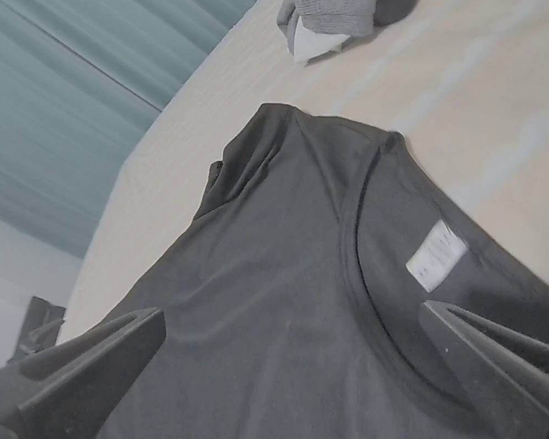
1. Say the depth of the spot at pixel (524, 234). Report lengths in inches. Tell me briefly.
From the lens, the spot at pixel (524, 234) is about 4.2 inches away.
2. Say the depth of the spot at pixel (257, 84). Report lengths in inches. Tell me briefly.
From the lens, the spot at pixel (257, 84) is about 16.8 inches away.
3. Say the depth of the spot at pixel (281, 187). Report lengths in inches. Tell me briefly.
From the lens, the spot at pixel (281, 187) is about 9.8 inches away.
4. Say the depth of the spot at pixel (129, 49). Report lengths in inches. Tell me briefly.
From the lens, the spot at pixel (129, 49) is about 47.2 inches away.
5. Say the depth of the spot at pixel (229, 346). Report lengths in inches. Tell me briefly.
From the lens, the spot at pixel (229, 346) is about 8.6 inches away.
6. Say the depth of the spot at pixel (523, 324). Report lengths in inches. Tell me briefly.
From the lens, the spot at pixel (523, 324) is about 3.7 inches away.
